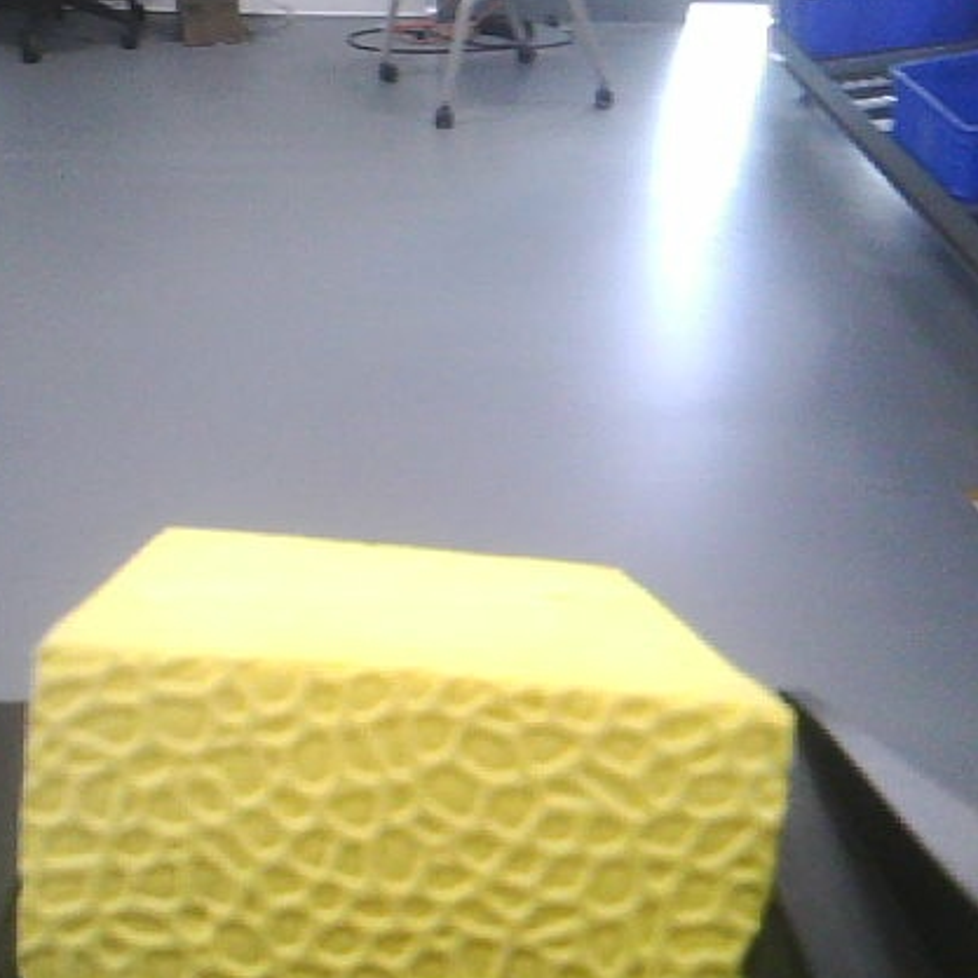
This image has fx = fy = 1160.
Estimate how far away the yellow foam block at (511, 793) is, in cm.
8.2
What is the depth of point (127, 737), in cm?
8.0
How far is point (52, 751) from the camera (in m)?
0.079
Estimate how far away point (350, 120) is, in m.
3.369
